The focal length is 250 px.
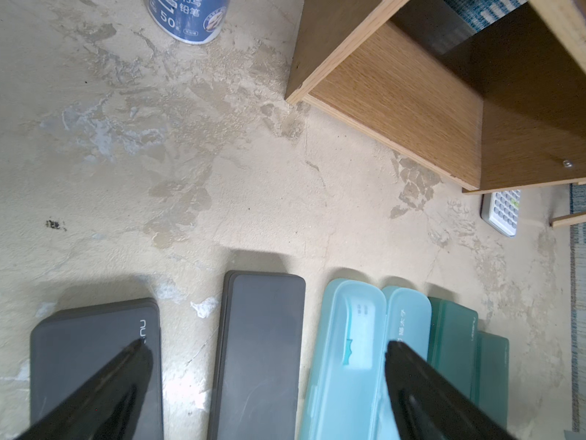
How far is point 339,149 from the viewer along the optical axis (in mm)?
281

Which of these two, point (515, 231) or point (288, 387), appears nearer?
point (288, 387)

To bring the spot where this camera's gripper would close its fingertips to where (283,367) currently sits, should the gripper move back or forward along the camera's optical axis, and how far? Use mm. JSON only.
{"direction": "forward", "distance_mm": 109}

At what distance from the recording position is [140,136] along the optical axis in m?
0.183

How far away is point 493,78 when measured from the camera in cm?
38.9

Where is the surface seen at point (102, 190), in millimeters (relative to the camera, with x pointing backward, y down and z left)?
(-169, -20, 141)

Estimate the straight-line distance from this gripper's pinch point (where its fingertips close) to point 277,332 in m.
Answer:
0.114

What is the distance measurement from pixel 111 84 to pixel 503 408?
1.891 feet

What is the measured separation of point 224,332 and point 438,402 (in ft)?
0.486

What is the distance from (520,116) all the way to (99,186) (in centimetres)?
49.3

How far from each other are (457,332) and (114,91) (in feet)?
1.422

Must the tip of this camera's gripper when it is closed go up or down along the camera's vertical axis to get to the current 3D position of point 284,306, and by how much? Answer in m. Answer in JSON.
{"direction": "down", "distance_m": 0.020}

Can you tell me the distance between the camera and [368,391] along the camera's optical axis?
26.0cm

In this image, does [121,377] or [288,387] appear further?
[288,387]

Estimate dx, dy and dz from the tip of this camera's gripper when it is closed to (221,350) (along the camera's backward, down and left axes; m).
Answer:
(-0.090, 0.045, 0.046)

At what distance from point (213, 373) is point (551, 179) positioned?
419mm

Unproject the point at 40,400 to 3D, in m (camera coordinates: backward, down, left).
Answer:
(-0.129, 0.097, 0.144)

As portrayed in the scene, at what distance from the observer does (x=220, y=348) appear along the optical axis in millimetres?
188

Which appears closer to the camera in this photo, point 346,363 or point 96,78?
point 96,78

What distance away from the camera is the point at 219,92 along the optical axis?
0.707 ft

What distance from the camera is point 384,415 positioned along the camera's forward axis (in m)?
0.268

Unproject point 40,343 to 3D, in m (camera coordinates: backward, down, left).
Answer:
(-0.130, 0.067, 0.146)

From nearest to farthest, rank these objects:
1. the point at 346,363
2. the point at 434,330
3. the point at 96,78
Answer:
the point at 96,78
the point at 346,363
the point at 434,330

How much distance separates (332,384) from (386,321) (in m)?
0.087

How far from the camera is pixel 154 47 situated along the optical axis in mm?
190

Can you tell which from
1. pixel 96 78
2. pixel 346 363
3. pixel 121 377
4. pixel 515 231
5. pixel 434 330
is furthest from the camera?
pixel 515 231

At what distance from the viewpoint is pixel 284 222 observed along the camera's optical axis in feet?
0.794
